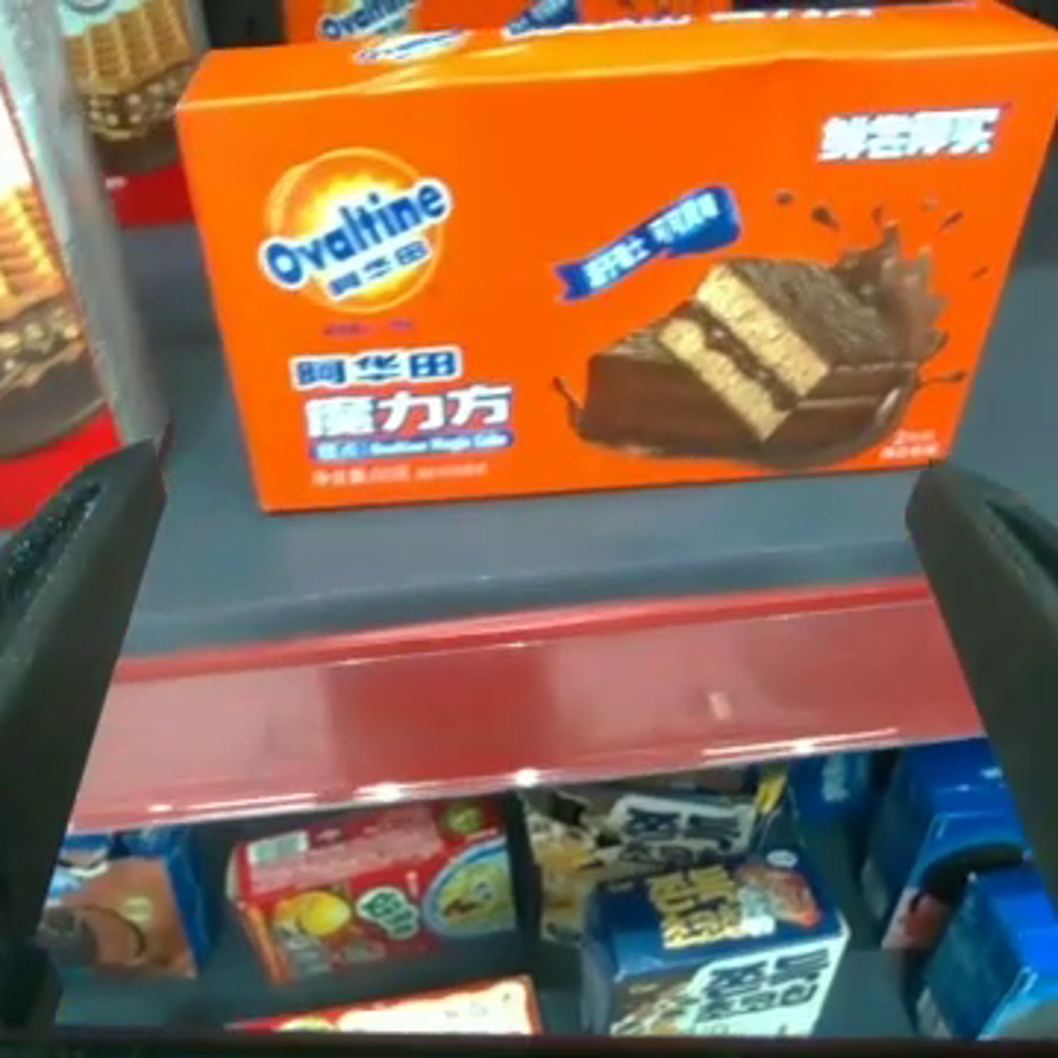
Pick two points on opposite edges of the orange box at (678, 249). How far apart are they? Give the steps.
Actual span ~ 17.0 cm
Endpoints: (211, 283), (1020, 225)
Apparent span = sqrt((1020 - 211)**2 + (283 - 225)**2) = 811 px
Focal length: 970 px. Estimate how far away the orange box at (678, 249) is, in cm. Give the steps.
Depth = focal length * actual span / apparent span = 970 * 17.0 / 811 = 20.3 cm
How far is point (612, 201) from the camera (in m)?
0.196
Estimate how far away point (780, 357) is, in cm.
22.1
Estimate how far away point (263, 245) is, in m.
0.197
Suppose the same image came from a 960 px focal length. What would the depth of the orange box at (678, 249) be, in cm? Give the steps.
Depth = focal length * actual span / apparent span = 960 * 17.0 / 811 = 20.1 cm
